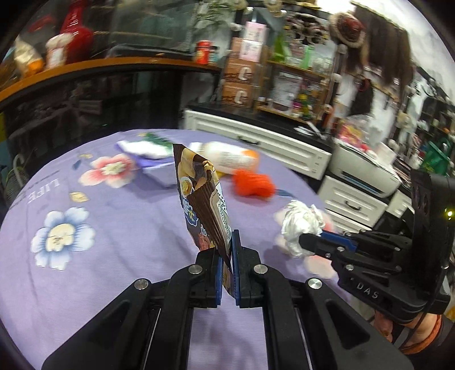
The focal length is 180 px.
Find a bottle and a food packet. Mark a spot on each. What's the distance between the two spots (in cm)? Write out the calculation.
Bottle: at (228, 158), depth ≈ 33.5 cm
Food packet: at (199, 208), depth ≈ 8.5 cm
Offset across the image ≈ 7.2 cm
Depth offset = 33.5 − 8.5 = 25.0 cm
Distance = √(offset across the image² + depth offset²) = √(7.2² + 25.0²) = 26.0 cm
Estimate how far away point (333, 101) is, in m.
0.80
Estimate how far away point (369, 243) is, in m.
0.13
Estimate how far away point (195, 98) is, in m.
1.26
